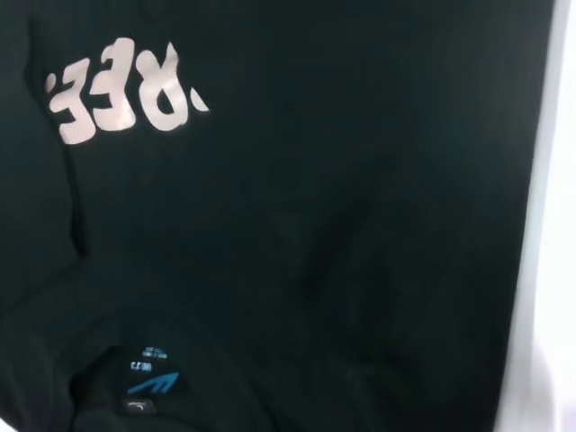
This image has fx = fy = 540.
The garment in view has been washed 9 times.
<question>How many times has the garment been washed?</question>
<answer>9 times</answer>
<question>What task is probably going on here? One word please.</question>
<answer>Folding</answer>
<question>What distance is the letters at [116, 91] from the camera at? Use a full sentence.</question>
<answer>In camera coordinates, the letters at [116, 91] have a depth of 0.324 m.</answer>
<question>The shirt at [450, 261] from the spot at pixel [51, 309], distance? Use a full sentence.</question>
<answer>The straight-line distance between the shirt at [450, 261] and the spot at pixel [51, 309] is 0.265 m.</answer>
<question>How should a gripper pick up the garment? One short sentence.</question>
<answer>Pinch a fold of the fabric gently and lift slowly so it doesn't snag or stretch.</answer>
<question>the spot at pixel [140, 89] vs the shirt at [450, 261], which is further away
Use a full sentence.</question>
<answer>From the camera's viewpoint, the farther of the spot at pixel [140, 89] and the shirt at [450, 261] is the spot at pixel [140, 89].</answer>
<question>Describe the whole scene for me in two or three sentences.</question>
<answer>A dark, nearly black shirt fills most of the view, with its collar at the lower left and a blue and white print inside the neck. Pale, stylised lettering is printed on the fabric at the upper left. A bright white surface shows along the right side.</answer>
